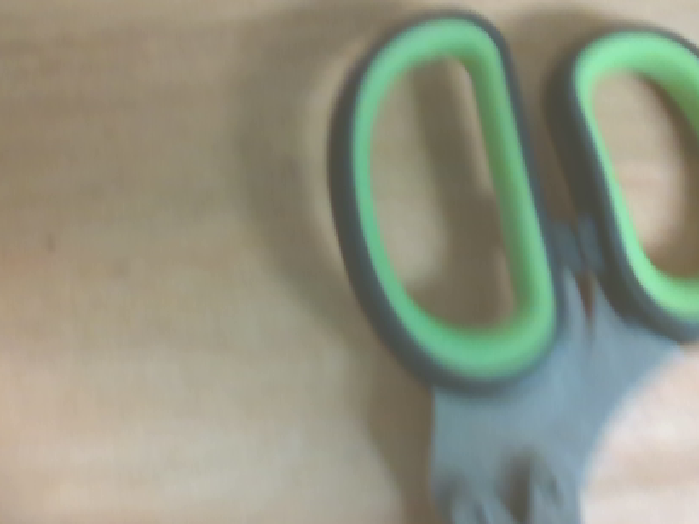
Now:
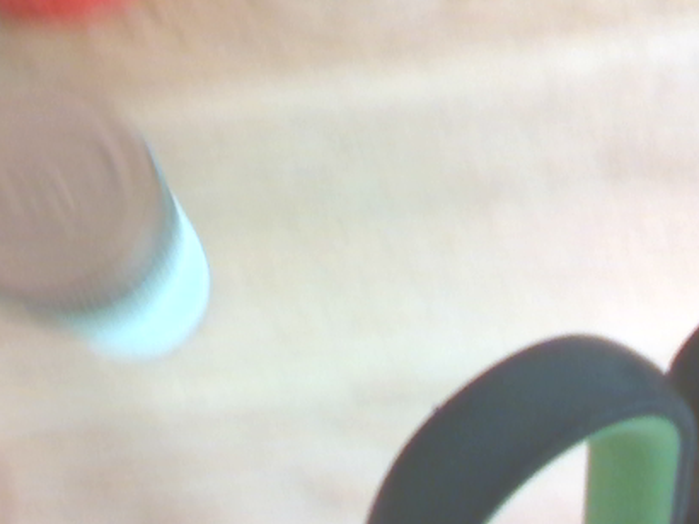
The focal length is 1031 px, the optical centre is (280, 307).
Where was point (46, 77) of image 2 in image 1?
out of view
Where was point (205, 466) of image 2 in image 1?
out of view
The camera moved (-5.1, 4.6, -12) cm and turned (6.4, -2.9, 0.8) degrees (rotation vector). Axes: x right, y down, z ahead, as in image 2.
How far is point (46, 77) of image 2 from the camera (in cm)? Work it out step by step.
Match in image 1: out of view, so can't triangulate
Depth by eye ≈ 32.3 cm
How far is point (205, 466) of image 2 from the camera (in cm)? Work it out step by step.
Match in image 1: out of view, so can't triangulate
Depth by eye ≈ 30.3 cm
